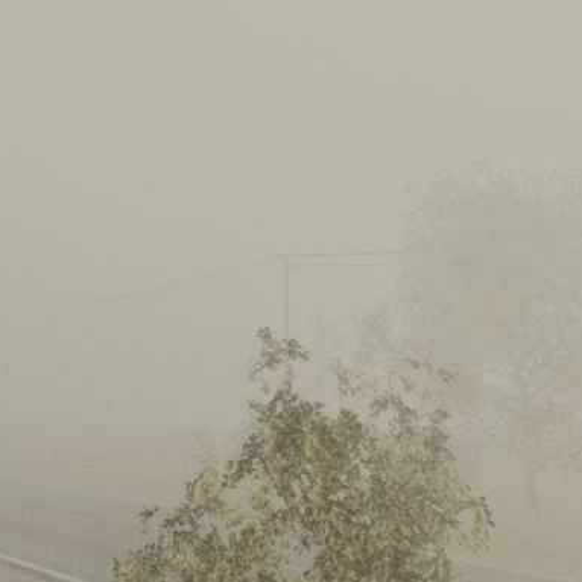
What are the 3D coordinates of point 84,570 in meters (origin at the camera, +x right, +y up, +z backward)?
(-6.13, -7.98, -15.34)

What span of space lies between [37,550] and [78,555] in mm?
1612

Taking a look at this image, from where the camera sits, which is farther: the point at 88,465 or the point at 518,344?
the point at 88,465

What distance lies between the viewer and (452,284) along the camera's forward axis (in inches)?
780

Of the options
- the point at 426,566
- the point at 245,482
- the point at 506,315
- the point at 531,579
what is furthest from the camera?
the point at 245,482

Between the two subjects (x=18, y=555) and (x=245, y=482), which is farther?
(x=245, y=482)

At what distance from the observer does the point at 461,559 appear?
1662 cm

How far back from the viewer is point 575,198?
22.7m

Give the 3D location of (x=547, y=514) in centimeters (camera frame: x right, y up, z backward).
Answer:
(961, -816, -2058)

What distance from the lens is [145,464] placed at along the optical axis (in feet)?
108

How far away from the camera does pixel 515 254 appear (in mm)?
21470

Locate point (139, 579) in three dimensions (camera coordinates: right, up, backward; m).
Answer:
(-2.14, -3.89, -7.31)

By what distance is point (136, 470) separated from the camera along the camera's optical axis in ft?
98.3

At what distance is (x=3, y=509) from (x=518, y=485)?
23.6m

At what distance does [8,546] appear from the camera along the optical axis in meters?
17.3

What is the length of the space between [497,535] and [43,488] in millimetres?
20856

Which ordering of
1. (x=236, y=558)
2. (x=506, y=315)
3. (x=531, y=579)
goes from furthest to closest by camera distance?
1. (x=506, y=315)
2. (x=531, y=579)
3. (x=236, y=558)

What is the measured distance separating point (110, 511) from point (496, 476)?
19748mm

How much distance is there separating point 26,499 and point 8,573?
8551 mm

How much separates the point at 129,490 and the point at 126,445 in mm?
15573

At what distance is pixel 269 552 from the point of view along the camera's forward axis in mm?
7740

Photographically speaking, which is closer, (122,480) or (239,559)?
(239,559)

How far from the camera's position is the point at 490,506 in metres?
22.2
